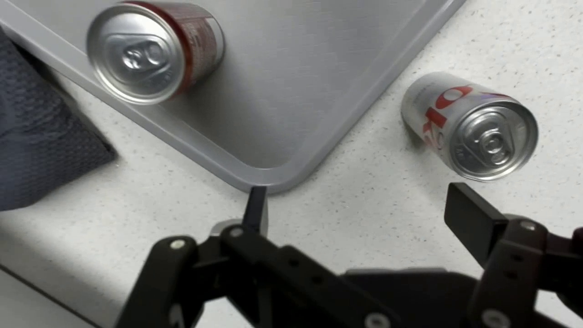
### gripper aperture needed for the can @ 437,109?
5.6 centimeters.

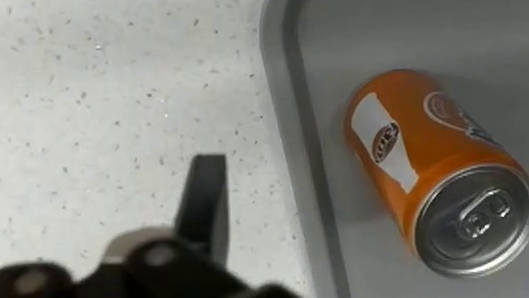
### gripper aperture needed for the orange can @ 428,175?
5.2 centimeters.

